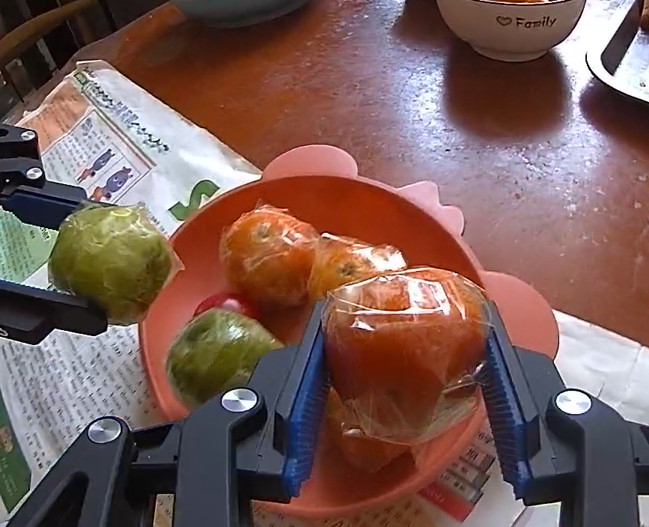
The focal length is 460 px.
Where along the depth axis is the surface at (51, 266), counting from the camera, in cm? Round it.

14 cm

Where along the depth axis is the wrapped orange fruit at (403, 344), counting from the camera, in cm? Round it.

9 cm

Where along the depth axis is the surface at (382, 152), counting from the camera, in cm? Round it.

26 cm

Where along the depth axis is the surface at (520, 206), counting from the camera, in cm? Round it.

21 cm

Where along the depth axis is the surface at (513, 172), counting from the camera, in cm? Round it.

23 cm

Where along the depth axis is the surface at (611, 442), counting from the camera, in cm? Round it.

6 cm

Depth estimate for the surface at (75, 415), please. [cm] Round it.

20 cm

